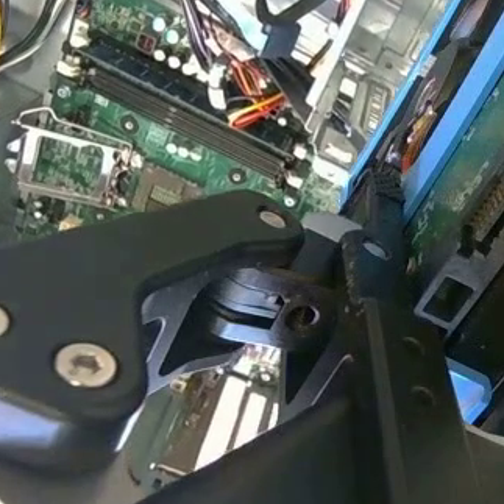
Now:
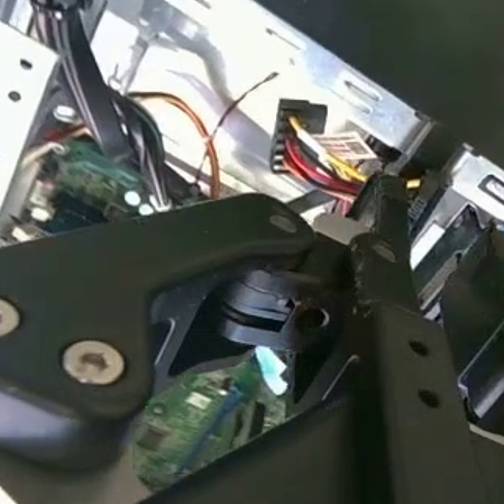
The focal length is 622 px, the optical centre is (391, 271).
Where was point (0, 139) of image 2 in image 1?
out of view
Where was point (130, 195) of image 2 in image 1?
[157, 23]
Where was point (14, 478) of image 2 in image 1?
on the gripper
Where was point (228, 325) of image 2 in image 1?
on the gripper
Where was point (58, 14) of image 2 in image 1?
out of view
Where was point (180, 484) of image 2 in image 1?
on the gripper
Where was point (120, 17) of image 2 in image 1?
out of view
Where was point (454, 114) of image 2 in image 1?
out of view
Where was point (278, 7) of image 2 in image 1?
out of view
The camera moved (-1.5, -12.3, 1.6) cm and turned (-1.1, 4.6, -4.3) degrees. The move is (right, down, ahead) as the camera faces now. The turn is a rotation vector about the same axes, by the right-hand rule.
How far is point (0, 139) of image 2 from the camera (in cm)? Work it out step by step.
In image 1: out of view, so can't triangulate
Estimated depth ~ 16.8 cm
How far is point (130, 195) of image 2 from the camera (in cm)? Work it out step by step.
In image 1: (157, 23)
Lens distortion: small
Corrected for the turn = (157, 23) rotated by (1.1, -4.6, 4.3) degrees = (117, -19)
Shift in y = -19 - 195 = -214 px
Pixels from centre = -19 - 271 = -290 px
Depth = (focal length * move down - pixels from centre * move ahead) / shift = (622 * (-12.3) - (-290) * 1.6) / (-214) = (-7650.6 - (-464)) / (-214) = -7186.6 / (-214) = 33.6 cm
